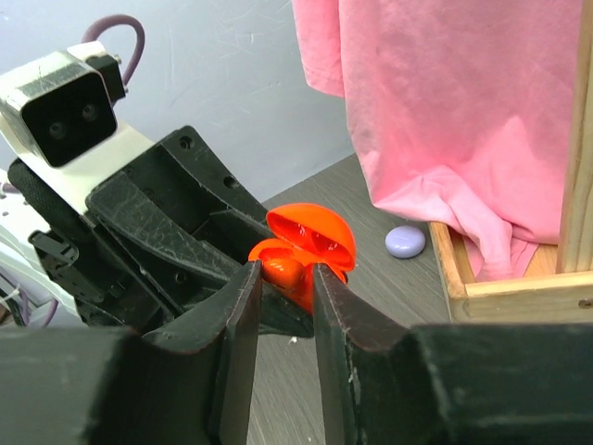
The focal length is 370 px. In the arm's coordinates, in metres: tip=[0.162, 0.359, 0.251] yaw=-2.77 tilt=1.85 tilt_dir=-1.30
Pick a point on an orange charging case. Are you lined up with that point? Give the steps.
Orange charging case: pixel (313, 235)
Spot straight below the gripper: (286, 270)
Error right in the picture ≈ 0.012 m
Error up in the picture ≈ 0.016 m
Picture right, in the arm's axes = (cos(yaw), sin(yaw)) = (cos(-2.77), sin(-2.77)) = (-0.932, -0.363)
Picture up, in the arm's axes = (-sin(yaw), cos(yaw)) = (0.363, -0.932)
Move = error right · picture right + error up · picture up = 0.012 · (-0.932, -0.363) + 0.016 · (0.363, -0.932) = (-0.005, -0.019) m
Target = tip + move = (0.162, 0.359) + (-0.005, -0.019) = (0.157, 0.340) m
Length of the move = √((-0.005)² + (-0.019)²) = 0.01965 m
Lined up (within 0.02 m)? 0.01965 < 0.02, so yes
